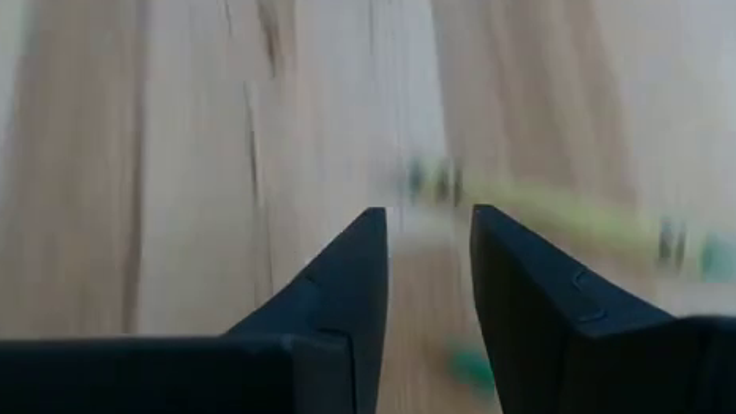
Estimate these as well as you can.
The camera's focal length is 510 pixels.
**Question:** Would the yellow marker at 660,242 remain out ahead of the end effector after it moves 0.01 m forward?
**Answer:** yes

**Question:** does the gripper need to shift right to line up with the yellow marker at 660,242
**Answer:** yes

